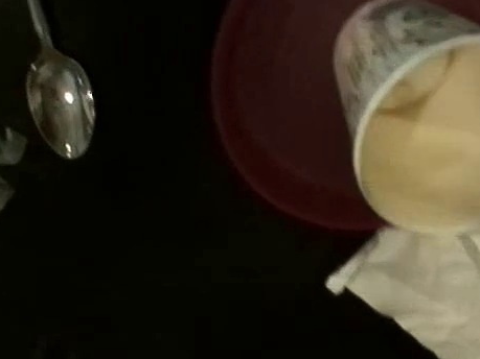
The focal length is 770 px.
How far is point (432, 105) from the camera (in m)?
0.396
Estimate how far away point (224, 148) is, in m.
0.442
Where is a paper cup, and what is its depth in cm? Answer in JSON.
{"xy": [455, 91], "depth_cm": 38.2}
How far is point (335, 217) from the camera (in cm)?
45.2
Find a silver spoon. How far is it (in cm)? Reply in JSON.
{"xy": [60, 99], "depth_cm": 41.9}
